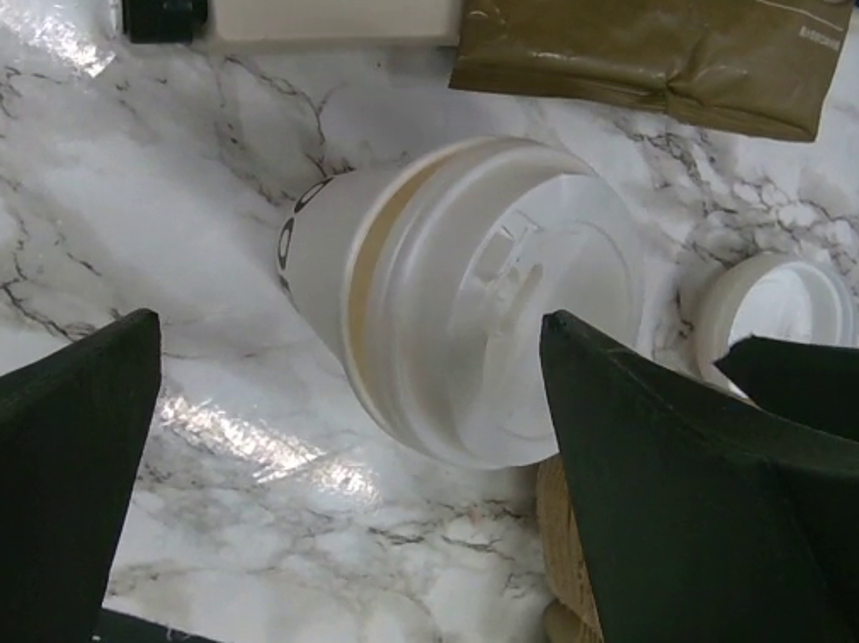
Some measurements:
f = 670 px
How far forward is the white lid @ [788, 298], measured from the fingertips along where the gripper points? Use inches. 5.1 in
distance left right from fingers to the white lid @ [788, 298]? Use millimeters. right 232 mm
